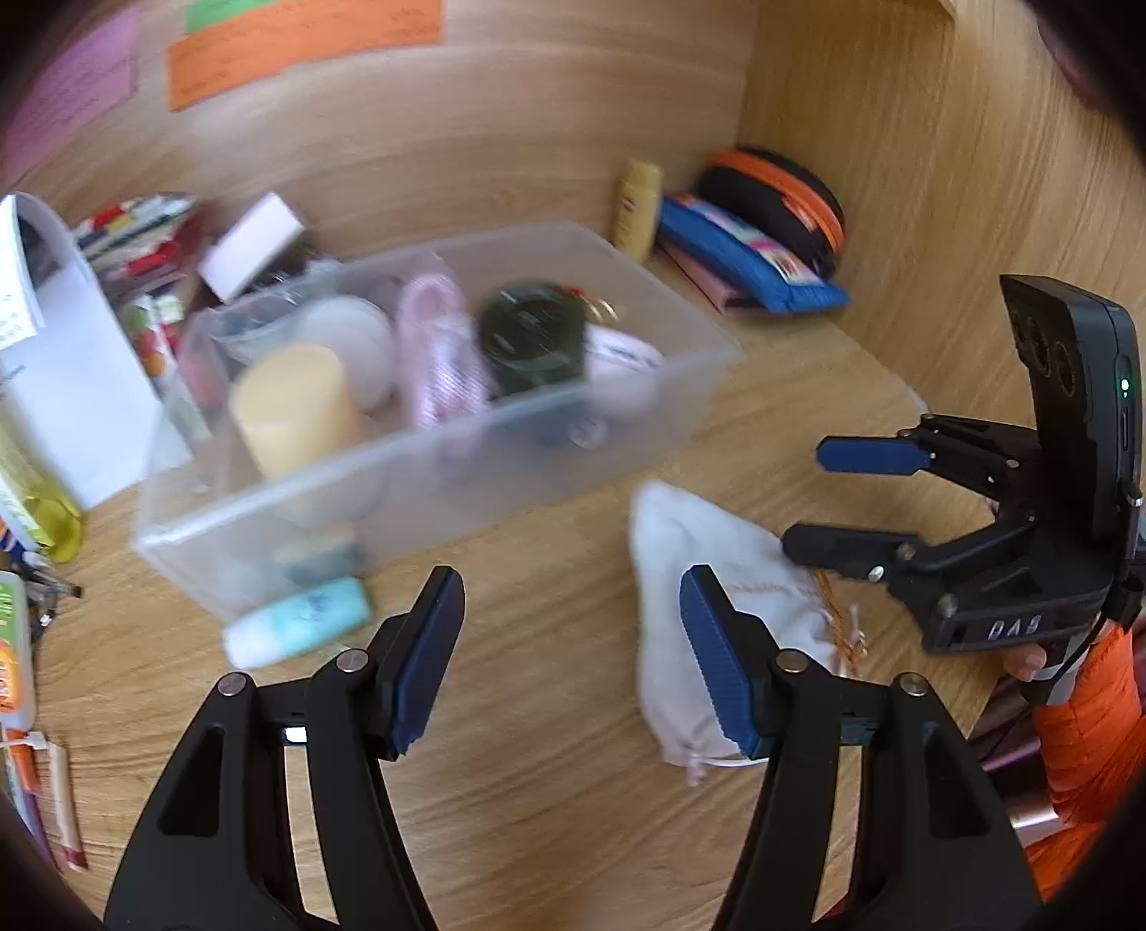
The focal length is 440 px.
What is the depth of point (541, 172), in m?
0.320
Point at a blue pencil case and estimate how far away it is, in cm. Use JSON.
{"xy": [745, 258], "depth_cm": 30.2}
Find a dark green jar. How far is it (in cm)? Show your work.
Pixel: (530, 336)
Edge pixels: (479, 348), (588, 322)
Span in the image = √((588 − 479)² + (348 − 322)²) = 112 px
Actual span ≈ 3.7 cm
Depth = focal length × actual span / span in the image = 440 × 3.7 / 112 = 14.5 cm
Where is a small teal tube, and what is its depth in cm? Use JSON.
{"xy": [301, 631], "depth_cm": 14.5}
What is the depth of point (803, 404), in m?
0.277
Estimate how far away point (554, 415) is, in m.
0.147
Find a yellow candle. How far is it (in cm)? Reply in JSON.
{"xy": [294, 408], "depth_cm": 14.3}
